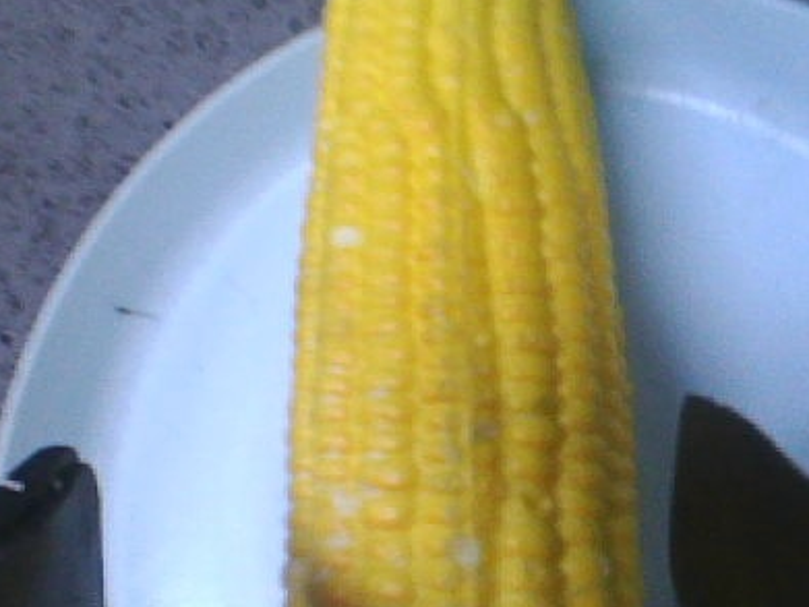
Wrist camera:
Vertical offset of the corn seen at column 464, row 574 w.r.t. gripper axis, gripper frame. -> 0.5 inches down
Need depth of the corn seen at column 464, row 574 from the camera. -> About 4.9 inches
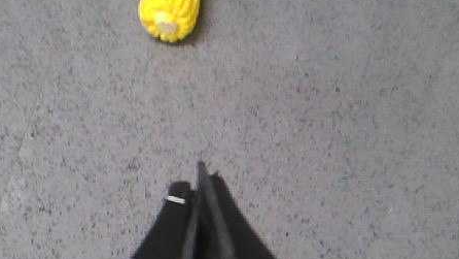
Need depth of the corn seen at column 169, row 4 from the camera. -> About 16.5 inches
